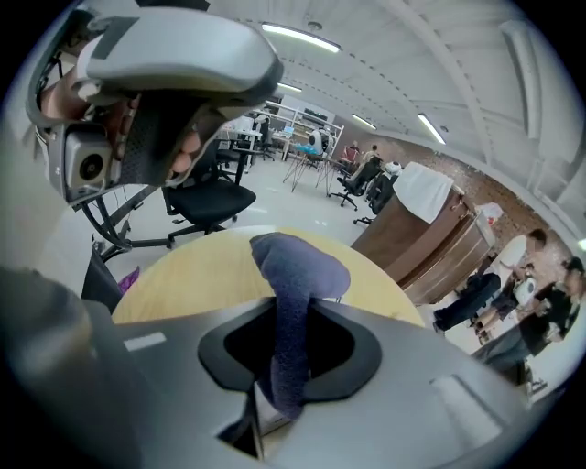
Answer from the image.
Distance from camera to the point at (287, 160) minus distance to the point at (217, 233): what is it, in millimeters? Tell me briefly. The depth of the point at (287, 160) exceeds that of the point at (217, 233) by 3970 millimetres.
Where along the depth axis is the point at (410, 263), counting from the camera, in millimeters? Tell me briefly. The point at (410, 263) is at a depth of 649 millimetres.
For this image, is the point at (401, 157) less than 2000 millimetres away from the camera? (yes/no) No
